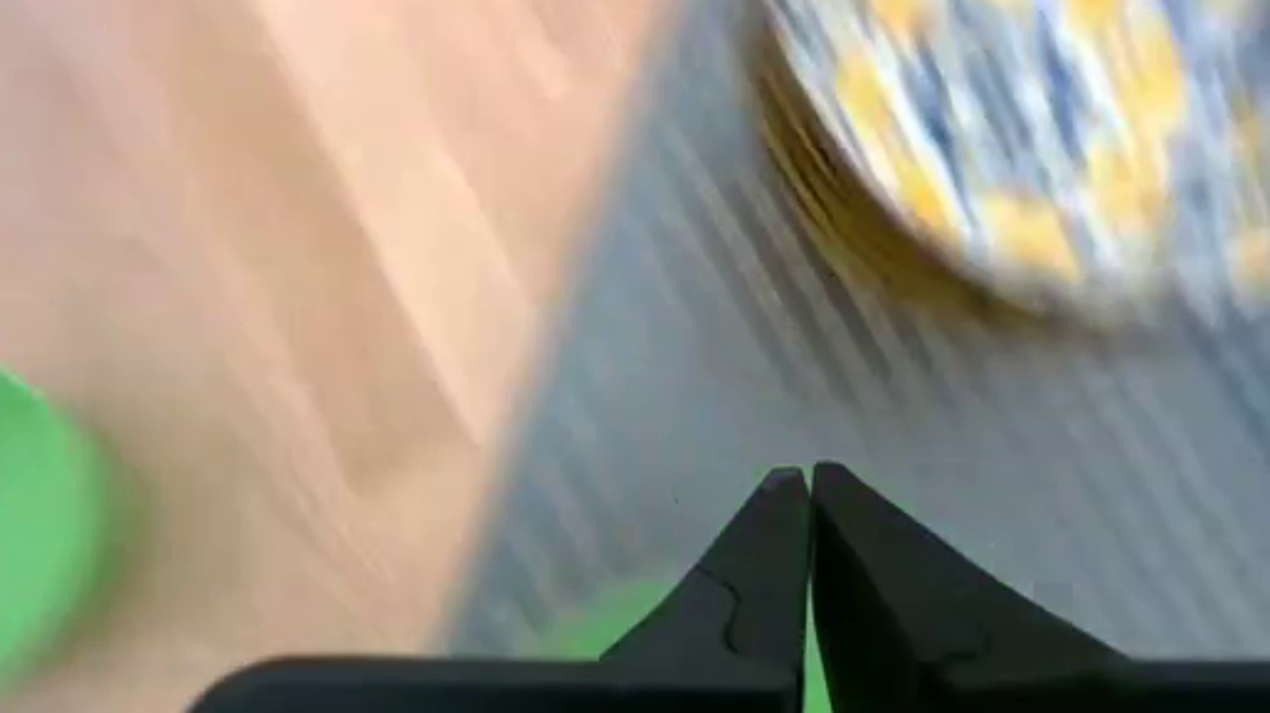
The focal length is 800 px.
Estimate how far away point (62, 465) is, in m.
0.289
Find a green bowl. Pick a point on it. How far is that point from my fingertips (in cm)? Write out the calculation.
Where the fingertips would meet: pixel (805, 496), depth ≈ 10.9 cm
Green bowl: pixel (18, 506), depth ≈ 28.5 cm
Ahead = object depth − fingertip depth = 28.5 − 10.9 = 17.6 cm
Right of the fingertips ≈ -26.7 cm
Down from the fingertips ≈ 3.4 cm
Distance = √(ahead² + right² + down²) = √(17.6² + (-26.7)² + 3.4²) = 32.2 cm
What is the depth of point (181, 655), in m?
0.283
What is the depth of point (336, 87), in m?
0.335
